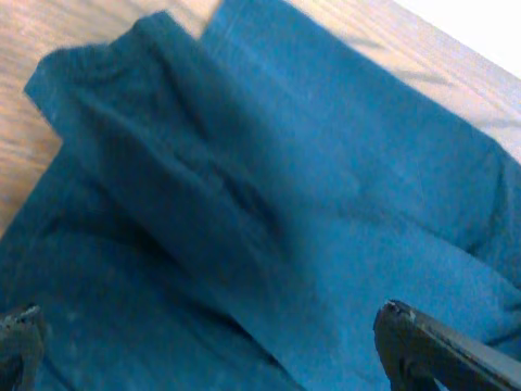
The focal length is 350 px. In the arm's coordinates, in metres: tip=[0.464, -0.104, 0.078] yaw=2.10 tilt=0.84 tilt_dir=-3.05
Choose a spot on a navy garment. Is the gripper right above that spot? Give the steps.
Navy garment: pixel (267, 194)
Spot straight below the gripper: (136, 310)
Offset right in the image ≈ 0.074 m
Offset up in the image ≈ 0.065 m
Image right, in the arm's axes = (cos(yaw), sin(yaw)) = (cos(2.10), sin(2.10)) = (-0.505, 0.863)
Image up, in the arm's axes = (-sin(yaw), cos(yaw)) = (-0.863, -0.505)
Move = offset right × image right + offset up × image up = 0.074 × (-0.505, 0.863) + 0.065 × (-0.863, -0.505) = (-0.093, 0.031) m
Target = tip + move = (0.464, -0.104) + (-0.093, 0.031) = (0.371, -0.073) m
Distance to move = √((-0.093)² + 0.031²) = 0.098 m
Lined up (within 0.02 m)? 0.098 ≥ 0.02, so no
